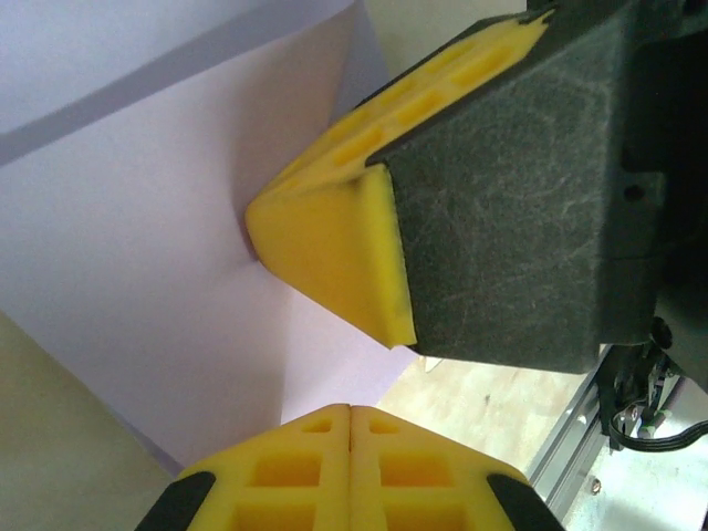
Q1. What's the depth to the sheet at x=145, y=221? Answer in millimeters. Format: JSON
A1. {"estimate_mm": 81}

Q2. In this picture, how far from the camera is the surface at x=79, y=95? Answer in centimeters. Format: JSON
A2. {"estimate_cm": 7.2}

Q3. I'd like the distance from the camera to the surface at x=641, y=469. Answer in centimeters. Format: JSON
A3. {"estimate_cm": 35.6}

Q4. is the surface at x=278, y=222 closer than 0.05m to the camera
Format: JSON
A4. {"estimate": false}

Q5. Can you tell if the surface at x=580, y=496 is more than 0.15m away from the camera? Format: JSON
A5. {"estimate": true}

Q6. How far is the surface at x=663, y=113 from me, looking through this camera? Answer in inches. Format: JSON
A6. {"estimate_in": 2.6}

